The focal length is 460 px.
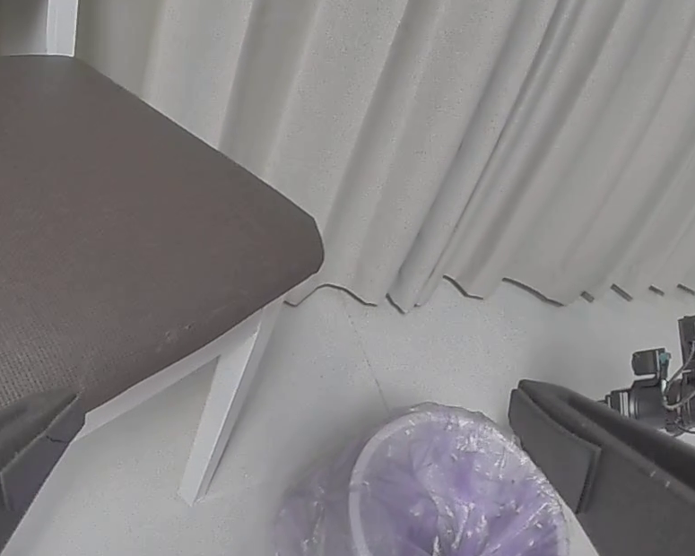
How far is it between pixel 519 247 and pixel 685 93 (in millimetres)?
503

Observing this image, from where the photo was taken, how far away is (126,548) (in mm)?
468

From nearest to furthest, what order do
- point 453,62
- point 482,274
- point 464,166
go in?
point 453,62 < point 464,166 < point 482,274

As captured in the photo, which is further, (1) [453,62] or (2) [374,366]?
(2) [374,366]

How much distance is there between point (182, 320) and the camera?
210 mm

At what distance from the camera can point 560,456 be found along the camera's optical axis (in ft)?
0.264

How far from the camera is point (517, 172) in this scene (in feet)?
2.930

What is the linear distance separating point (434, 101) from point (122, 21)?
480 mm

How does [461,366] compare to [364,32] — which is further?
[461,366]

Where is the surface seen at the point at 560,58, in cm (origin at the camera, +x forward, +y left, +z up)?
(74.8, -40.1, 37.6)

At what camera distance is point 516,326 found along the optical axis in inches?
42.18

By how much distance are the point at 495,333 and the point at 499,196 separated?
0.300 meters

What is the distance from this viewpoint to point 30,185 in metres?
0.223

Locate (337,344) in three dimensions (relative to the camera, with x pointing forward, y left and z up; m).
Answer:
(0.845, 0.016, -0.120)

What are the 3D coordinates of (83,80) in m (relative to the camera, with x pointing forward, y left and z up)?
(0.347, 0.238, 0.171)

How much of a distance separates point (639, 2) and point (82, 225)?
3.041ft

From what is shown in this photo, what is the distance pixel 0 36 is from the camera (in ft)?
1.489

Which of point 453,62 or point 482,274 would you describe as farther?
point 482,274

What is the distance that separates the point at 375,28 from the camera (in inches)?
22.24

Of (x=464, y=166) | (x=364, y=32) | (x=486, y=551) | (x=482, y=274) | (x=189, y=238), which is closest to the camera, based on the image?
(x=189, y=238)

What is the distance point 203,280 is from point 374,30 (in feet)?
1.601

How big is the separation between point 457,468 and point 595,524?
46.1 cm

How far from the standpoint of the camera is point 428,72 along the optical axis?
67.0 centimetres
